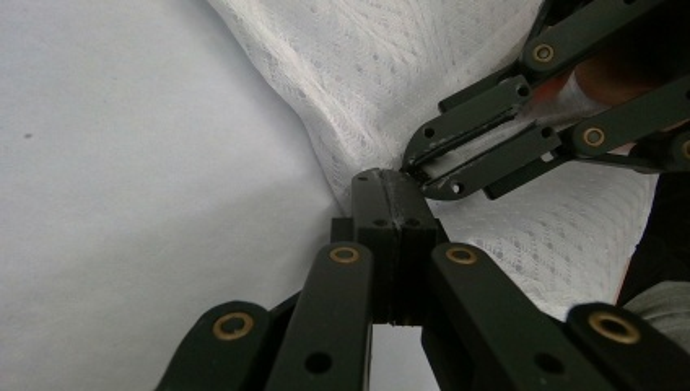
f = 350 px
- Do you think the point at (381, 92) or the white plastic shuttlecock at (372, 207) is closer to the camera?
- No white plastic shuttlecock in view, so I can't say.
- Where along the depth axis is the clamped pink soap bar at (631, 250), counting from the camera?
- I'd need a view that shows the clamped pink soap bar, and this one doesn't.
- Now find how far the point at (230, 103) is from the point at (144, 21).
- Best guess: 0.029 meters.
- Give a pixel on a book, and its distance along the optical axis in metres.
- I don't see the book anywhere in the frame.
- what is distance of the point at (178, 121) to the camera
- 0.091 meters or so.
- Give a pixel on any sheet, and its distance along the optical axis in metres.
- (122, 163), 0.084 meters
